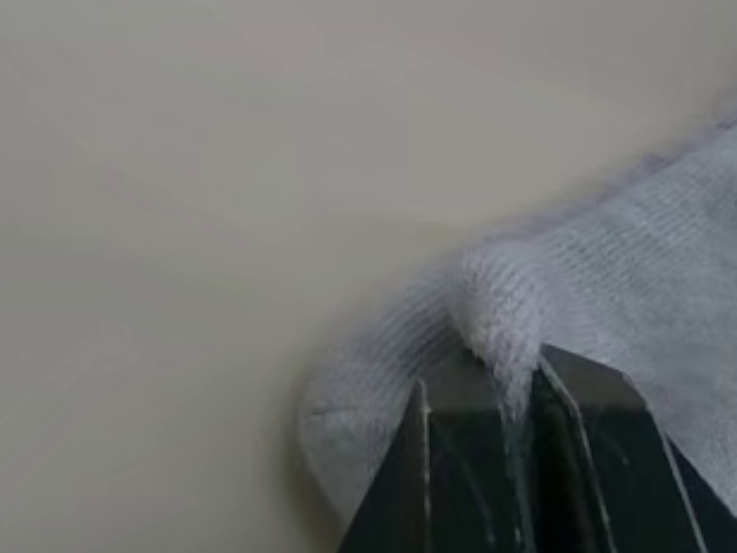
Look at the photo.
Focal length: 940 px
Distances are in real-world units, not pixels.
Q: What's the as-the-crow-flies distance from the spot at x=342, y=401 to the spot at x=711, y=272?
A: 0.049m
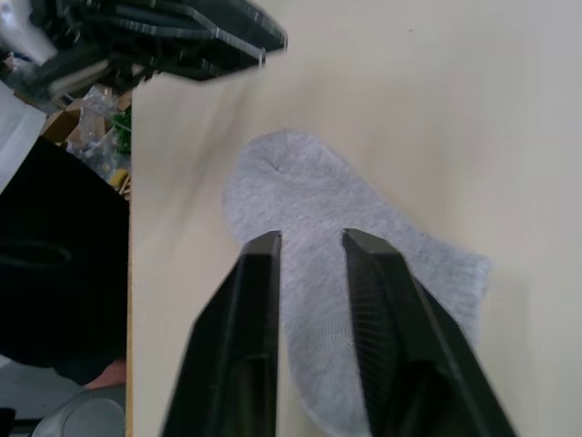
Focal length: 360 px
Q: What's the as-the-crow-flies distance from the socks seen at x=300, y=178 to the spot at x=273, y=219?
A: 0.029m
